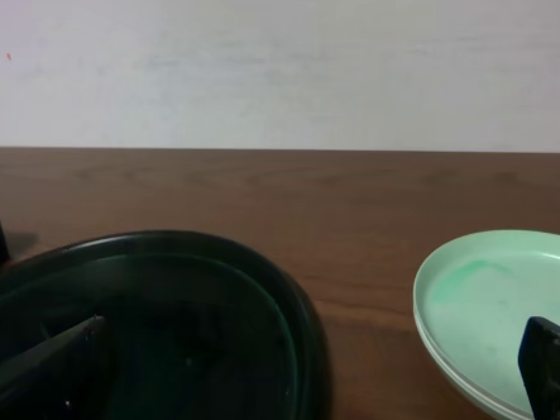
Point x=393, y=56 is at a depth of 0.539m.
From the lens, point x=183, y=324 is about 0.341m away.
Of point x=441, y=199 and point x=53, y=147, the more distant from the viewpoint is point x=53, y=147.
